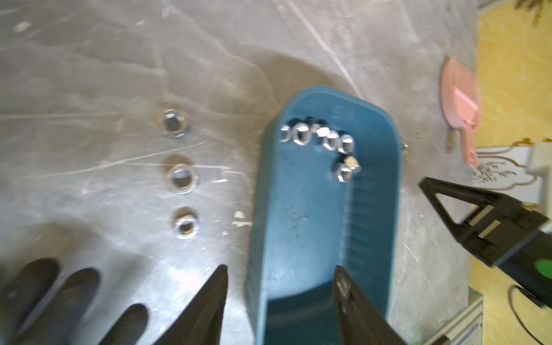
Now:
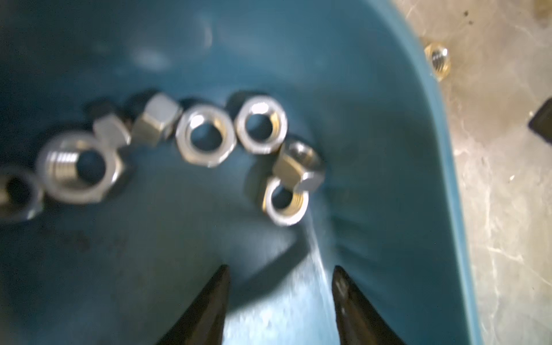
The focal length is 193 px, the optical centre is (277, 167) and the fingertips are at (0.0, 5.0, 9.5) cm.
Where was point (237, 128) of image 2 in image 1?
[339, 142]
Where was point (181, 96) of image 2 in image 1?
[330, 126]
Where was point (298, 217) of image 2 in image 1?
[345, 181]
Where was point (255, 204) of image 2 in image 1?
[333, 171]
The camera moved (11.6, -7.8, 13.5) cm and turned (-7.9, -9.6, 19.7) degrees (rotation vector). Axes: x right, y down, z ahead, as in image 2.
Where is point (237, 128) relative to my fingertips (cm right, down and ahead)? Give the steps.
Match in image 1: (339, 142)
Lens distortion: small
Corrected for the turn = (339, 142) rotated by (7.9, 9.6, -19.7) degrees = (361, 84)
Disparity in x = 361 − 237 = 124 px
Pixels from centre = 361 − 277 = 84 px
Depth = (focal length × move right − pixels from centre × move ahead) ÷ disparity = (193 × 11.6 − 84 × 13.5) ÷ 124 = (2238.8 − 1134) ÷ 124 = 1104.8 ÷ 124 = 8.9 cm
Right of the camera = (x − centre x) × depth ÷ focal length = (237 − 277) × 8.9 ÷ 193 = -1.8 cm
Down from the camera = (y − centre y) × depth ÷ focal length = (128 − 167) × 8.9 ÷ 193 = -1.8 cm
Offset = (right, down, depth) − fingertips = (-1.8, -1.8, 8.9) − (0.0, 5.0, 9.5) = (-1.8, -6.8, -0.6) cm
If I closed now, would that point be between the fingertips? no
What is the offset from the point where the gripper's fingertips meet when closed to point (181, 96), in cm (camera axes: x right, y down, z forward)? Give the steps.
Match in image 1: (330, 126)
Lens distortion: small
Corrected for the turn = (330, 126) rotated by (7.9, 9.6, -19.7) degrees = (346, 71)
Disparity in x = 346 − 181 = 165 px
Pixels from centre = 346 − 277 = 69 px
Depth = (focal length × move right − pixels from centre × move ahead) ÷ disparity = (193 × 11.6 − 69 × 13.5) ÷ 165 = (2238.8 − 931.5) ÷ 165 = 1307.3 ÷ 165 = 7.9 cm
Right of the camera ≈ -3.9 cm
Down from the camera ≈ -2.7 cm
Offset = (right, down, depth) − fingertips = (-3.9, -2.7, 7.9) − (0.0, 5.0, 9.5) = (-3.9, -7.7, -1.6) cm
If I closed now, would that point be between the fingertips? no
